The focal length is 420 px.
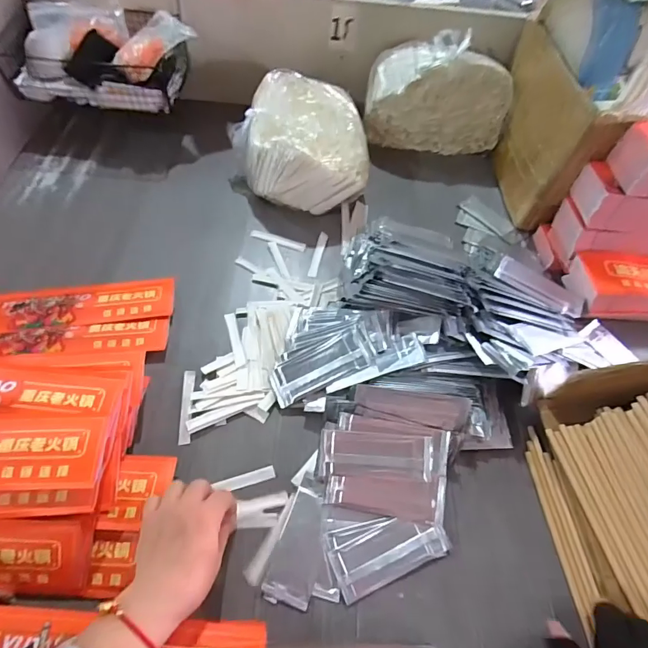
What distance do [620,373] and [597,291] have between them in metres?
0.16

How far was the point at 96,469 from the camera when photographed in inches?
15.88

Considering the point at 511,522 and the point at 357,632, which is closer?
the point at 357,632

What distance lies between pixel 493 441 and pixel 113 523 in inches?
16.74

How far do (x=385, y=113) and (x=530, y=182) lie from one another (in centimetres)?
28.6

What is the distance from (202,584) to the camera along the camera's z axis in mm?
353

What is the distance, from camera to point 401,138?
799 mm

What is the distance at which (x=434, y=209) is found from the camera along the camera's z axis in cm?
74.5

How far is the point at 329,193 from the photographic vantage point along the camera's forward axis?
25.53 inches

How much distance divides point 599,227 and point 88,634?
2.410 feet

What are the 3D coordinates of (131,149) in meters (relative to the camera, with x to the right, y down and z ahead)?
(-0.348, -0.315, 0.741)

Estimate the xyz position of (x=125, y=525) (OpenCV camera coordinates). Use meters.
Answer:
(-0.199, 0.202, 0.414)

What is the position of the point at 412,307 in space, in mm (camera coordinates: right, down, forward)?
(109, -21, 516)

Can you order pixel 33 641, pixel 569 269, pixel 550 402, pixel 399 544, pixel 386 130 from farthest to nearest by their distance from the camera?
pixel 386 130, pixel 569 269, pixel 550 402, pixel 399 544, pixel 33 641

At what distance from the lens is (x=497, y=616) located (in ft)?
1.38

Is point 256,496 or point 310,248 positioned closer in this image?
point 256,496

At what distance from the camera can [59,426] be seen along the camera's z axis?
1.358ft

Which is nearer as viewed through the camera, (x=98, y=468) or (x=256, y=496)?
(x=98, y=468)

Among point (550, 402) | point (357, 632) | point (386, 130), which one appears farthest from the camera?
point (386, 130)

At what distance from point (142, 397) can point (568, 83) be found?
2.294 feet

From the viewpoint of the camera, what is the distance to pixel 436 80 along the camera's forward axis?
717 mm

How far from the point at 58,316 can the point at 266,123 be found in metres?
0.41

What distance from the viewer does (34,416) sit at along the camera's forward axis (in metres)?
0.42
